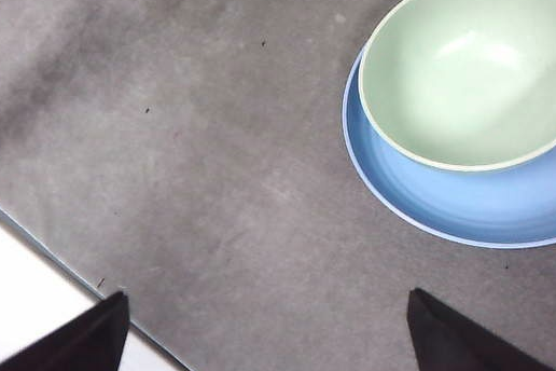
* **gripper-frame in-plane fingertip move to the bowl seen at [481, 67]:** right: 15.6 cm, then up: 2.6 cm
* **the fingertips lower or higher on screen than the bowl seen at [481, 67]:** lower
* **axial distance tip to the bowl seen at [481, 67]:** 26.1 cm
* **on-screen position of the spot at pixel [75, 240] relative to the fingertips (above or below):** above
